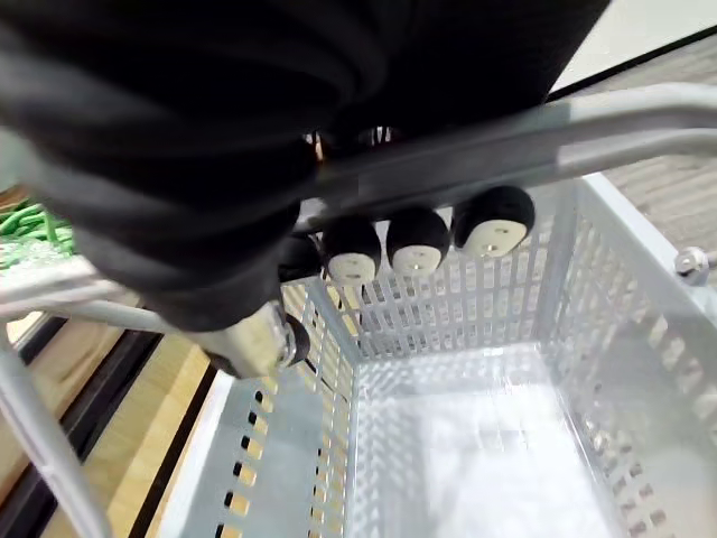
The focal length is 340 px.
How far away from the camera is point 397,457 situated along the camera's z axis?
1.069 feet

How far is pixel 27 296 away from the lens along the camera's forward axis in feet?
0.303

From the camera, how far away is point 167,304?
0.205 feet

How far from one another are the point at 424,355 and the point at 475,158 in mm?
329

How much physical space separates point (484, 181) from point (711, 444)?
0.545 ft

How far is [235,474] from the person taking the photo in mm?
184

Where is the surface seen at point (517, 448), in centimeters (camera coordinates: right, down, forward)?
(15.0, 14.9, 30.3)

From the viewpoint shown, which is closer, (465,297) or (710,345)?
(710,345)

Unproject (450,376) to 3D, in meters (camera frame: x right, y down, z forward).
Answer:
(0.108, 0.100, 0.360)

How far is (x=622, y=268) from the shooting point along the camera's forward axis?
19.0 centimetres

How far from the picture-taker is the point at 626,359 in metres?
0.197

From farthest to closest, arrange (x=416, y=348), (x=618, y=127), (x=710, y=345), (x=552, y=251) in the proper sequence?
(x=416, y=348), (x=552, y=251), (x=710, y=345), (x=618, y=127)

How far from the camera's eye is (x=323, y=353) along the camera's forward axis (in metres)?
0.316

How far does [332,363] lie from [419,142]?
0.283 m

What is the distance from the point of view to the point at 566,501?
0.267 m

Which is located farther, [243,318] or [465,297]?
[465,297]

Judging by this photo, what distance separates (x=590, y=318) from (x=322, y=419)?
8.65 inches

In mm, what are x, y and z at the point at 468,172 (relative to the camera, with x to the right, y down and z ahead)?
(27, -25, 77)

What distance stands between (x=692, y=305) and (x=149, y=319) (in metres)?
0.242

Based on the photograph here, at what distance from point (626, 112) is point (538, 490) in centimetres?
31.1

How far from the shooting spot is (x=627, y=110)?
68 mm

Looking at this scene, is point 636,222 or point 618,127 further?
point 636,222

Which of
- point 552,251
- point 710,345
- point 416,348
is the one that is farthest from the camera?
point 416,348
